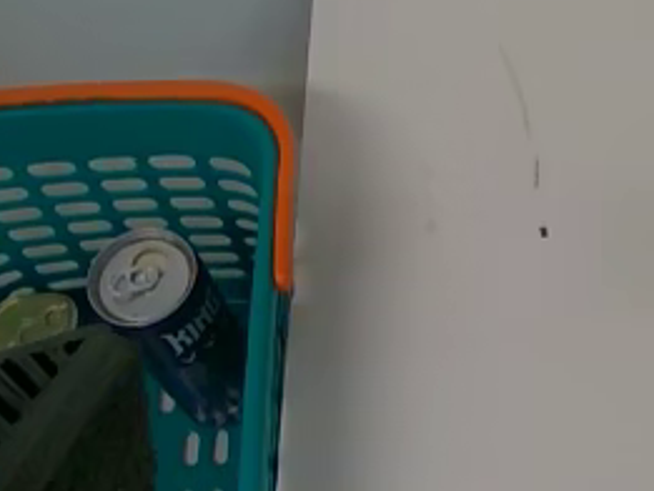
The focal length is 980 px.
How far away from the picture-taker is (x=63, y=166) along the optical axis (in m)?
0.567

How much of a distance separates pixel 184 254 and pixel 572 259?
0.636ft

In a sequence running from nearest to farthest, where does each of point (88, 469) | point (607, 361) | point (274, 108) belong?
point (88, 469), point (607, 361), point (274, 108)

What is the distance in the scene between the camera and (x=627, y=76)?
1.719 ft

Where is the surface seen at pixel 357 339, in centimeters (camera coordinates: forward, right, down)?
(48.1, 1.6, 4.6)

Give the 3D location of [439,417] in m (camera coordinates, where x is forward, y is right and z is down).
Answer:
(0.455, 0.053, 0.080)

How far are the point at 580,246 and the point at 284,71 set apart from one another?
0.324 metres

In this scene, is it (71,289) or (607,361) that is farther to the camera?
(71,289)

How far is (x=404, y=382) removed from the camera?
466 millimetres

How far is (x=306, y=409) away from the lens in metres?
0.469

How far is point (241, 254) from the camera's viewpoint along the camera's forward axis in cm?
60.9

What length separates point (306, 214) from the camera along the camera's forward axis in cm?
52.0

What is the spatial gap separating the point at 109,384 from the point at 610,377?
373 millimetres

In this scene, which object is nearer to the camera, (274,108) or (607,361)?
(607,361)

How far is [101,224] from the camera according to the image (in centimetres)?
60.8

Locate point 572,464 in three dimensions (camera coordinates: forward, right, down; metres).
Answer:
(0.431, 0.111, 0.100)

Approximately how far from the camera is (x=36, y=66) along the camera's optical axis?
2.462 feet

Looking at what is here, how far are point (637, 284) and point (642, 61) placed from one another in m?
0.138

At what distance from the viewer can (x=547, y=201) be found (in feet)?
1.629

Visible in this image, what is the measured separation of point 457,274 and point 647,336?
0.325 ft

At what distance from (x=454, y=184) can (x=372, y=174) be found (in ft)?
0.147

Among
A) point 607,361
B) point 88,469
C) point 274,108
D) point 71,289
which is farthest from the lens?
point 71,289

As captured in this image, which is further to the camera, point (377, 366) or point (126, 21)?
point (126, 21)
